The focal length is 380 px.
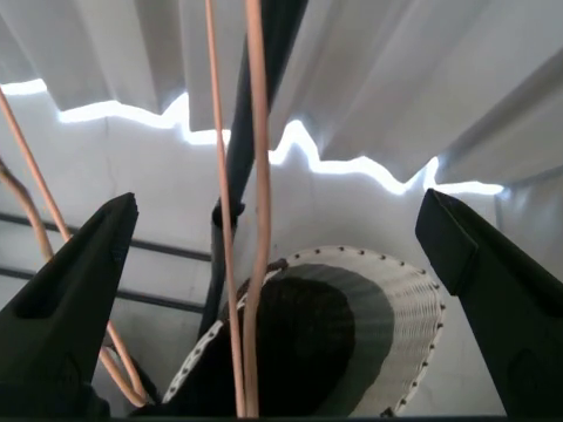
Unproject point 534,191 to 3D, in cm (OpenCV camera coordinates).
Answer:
(76.2, -5.9, 120.6)

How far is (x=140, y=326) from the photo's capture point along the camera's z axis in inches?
38.85

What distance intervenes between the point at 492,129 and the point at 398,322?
55.5 cm

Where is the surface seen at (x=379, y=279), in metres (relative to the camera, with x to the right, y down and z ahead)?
(0.197, 0.140, 0.794)

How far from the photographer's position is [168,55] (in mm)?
853

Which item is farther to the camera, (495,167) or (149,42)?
(495,167)

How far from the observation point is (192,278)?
1.043 metres

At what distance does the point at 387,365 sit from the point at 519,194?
2.718 feet

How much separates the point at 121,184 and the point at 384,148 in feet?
2.531

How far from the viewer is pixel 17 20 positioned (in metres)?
0.795

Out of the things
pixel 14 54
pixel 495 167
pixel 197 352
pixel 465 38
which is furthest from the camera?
pixel 495 167

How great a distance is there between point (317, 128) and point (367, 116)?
178 millimetres

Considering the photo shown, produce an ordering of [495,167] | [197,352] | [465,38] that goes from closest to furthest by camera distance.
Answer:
[197,352]
[465,38]
[495,167]

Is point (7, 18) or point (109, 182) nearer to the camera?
point (7, 18)

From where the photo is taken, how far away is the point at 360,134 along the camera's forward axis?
104.9 centimetres

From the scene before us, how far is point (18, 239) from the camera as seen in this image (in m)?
0.971

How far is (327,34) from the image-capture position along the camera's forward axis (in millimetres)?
726

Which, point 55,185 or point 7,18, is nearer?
point 7,18

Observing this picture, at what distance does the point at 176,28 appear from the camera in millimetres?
773

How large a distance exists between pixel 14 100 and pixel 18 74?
0.281 ft

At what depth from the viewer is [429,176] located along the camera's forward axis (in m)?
1.273

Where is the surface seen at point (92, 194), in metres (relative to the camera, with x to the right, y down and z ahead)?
(-0.549, -0.049, 1.047)

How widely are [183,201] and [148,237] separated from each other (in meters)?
0.145
